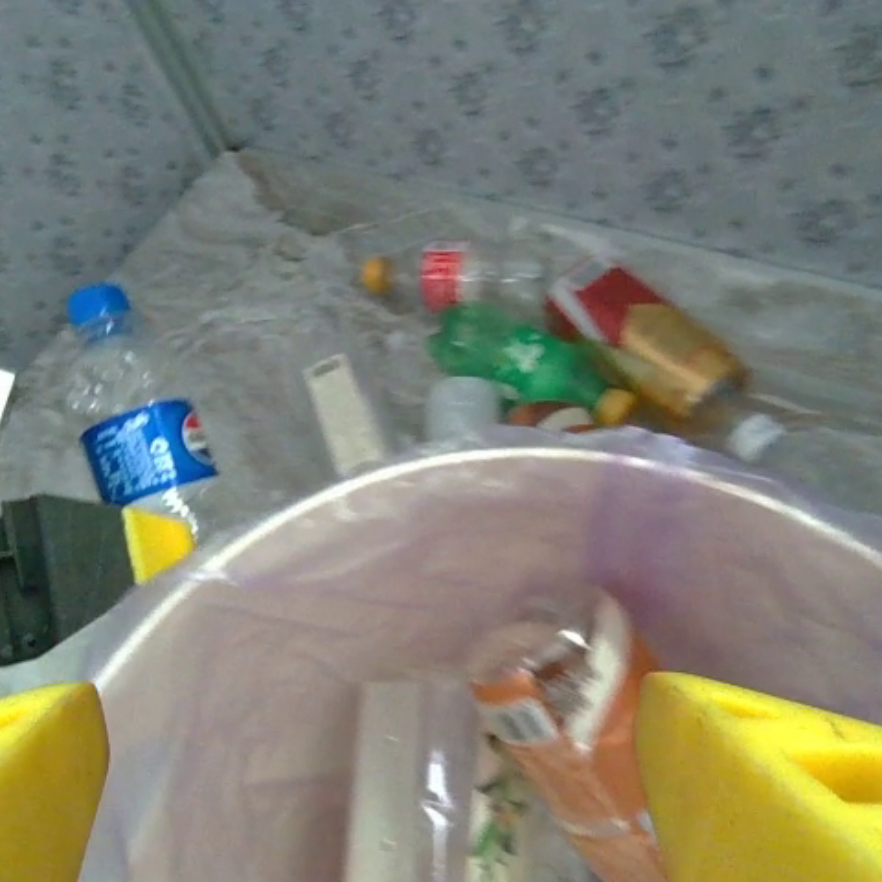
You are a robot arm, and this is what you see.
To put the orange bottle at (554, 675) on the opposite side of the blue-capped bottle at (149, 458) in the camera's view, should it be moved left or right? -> Left
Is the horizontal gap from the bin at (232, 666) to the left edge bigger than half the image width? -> No
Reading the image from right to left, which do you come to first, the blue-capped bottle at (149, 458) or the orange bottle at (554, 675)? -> The orange bottle
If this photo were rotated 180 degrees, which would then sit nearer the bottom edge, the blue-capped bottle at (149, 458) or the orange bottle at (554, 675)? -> The blue-capped bottle
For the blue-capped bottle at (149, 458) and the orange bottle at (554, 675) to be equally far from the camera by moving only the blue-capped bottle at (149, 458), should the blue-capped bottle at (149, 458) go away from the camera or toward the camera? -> Toward the camera
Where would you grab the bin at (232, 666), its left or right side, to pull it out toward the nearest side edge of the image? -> Left
